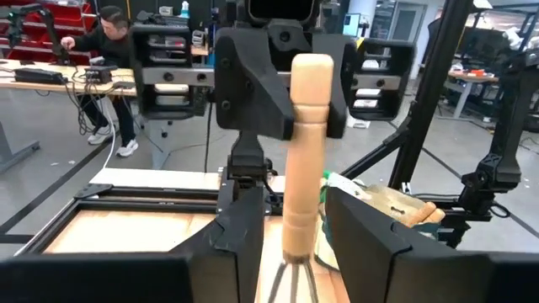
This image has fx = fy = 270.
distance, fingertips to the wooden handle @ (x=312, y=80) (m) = 0.05
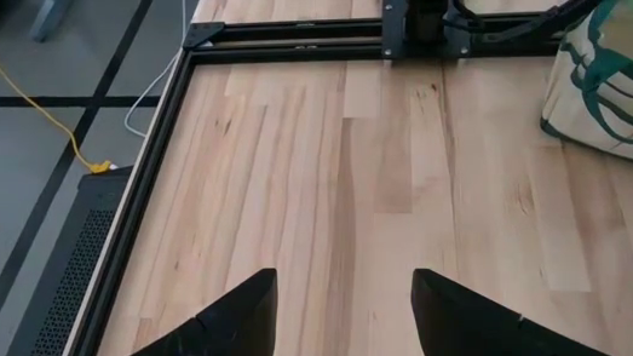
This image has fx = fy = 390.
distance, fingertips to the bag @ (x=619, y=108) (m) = 0.43
